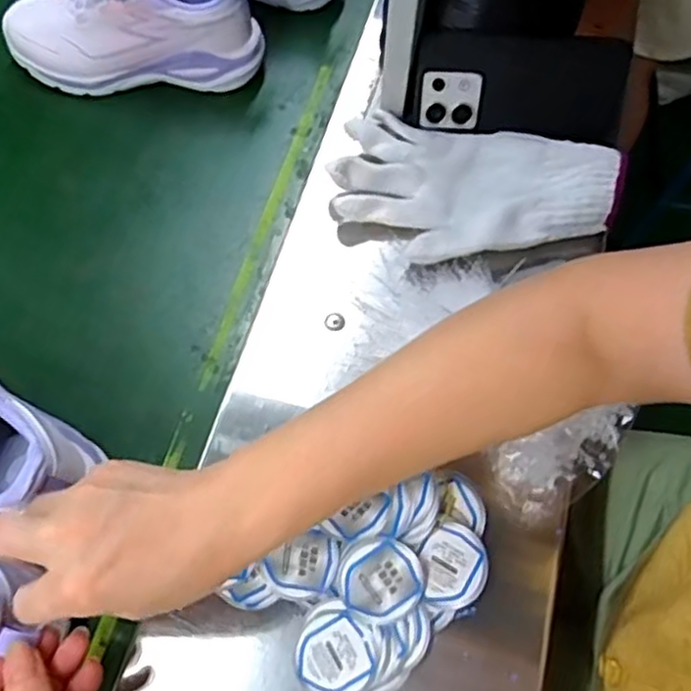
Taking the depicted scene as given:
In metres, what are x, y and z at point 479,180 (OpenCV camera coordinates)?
(0.104, -0.128, 0.541)

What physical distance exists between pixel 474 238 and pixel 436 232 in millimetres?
30

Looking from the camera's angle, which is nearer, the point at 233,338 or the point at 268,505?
the point at 268,505

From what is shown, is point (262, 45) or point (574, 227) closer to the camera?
point (574, 227)

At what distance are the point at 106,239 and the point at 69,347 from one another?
96 mm

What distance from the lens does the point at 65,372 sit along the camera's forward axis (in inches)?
19.75

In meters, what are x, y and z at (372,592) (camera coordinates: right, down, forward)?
(0.015, 0.142, 0.400)

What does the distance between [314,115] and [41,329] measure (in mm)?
291

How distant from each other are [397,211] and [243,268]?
0.128 metres

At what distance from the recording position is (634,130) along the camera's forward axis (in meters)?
1.098

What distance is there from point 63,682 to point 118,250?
314 mm

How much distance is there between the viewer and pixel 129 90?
62.2 cm

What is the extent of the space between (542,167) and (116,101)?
374mm

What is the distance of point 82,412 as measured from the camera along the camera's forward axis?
1.597ft

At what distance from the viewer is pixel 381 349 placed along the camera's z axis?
48.1 centimetres

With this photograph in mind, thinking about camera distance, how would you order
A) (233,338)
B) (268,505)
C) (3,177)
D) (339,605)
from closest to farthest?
1. (268,505)
2. (339,605)
3. (233,338)
4. (3,177)

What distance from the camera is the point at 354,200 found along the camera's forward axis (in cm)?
51.8

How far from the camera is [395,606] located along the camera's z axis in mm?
401

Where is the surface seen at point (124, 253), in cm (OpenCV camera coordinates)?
(-17.3, -7.3, 54.6)

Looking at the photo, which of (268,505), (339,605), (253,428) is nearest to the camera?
(268,505)

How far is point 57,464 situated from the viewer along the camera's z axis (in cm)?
40.8

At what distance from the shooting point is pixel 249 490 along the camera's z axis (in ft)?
1.117

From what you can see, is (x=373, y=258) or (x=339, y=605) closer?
(x=339, y=605)
